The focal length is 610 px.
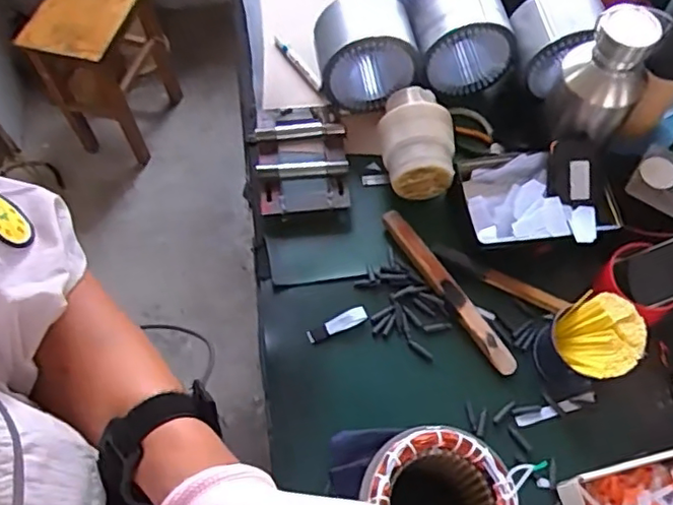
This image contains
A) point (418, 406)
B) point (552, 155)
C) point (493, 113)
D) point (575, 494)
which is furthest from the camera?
point (493, 113)

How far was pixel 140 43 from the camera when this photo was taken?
1.90 metres

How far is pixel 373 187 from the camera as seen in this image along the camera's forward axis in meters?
0.95

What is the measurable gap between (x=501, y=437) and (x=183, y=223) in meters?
1.31

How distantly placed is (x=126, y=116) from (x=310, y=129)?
1053mm

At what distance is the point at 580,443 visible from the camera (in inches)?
30.34

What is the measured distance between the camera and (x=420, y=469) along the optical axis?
703 millimetres

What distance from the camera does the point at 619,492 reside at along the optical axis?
0.71m

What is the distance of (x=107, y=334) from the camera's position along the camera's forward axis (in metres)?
0.37

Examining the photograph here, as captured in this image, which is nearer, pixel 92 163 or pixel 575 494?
pixel 575 494

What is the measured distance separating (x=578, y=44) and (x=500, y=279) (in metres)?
0.37

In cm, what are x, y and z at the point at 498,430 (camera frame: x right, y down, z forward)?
(21.0, 22.9, 77.8)

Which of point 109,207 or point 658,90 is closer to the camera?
point 658,90

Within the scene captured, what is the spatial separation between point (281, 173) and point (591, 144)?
461 millimetres

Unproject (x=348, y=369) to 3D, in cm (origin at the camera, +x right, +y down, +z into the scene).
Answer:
(1.7, 15.8, 82.0)

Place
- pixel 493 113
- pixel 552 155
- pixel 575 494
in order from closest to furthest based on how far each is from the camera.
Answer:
pixel 575 494 → pixel 552 155 → pixel 493 113

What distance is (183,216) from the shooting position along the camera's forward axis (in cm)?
185.5

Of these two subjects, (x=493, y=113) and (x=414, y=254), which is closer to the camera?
(x=414, y=254)

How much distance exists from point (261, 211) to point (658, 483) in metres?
0.62

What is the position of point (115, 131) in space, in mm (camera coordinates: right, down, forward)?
(-690, -376, 1901)

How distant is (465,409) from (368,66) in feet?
2.00

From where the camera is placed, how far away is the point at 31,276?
35.4cm

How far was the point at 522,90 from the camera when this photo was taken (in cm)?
101.8
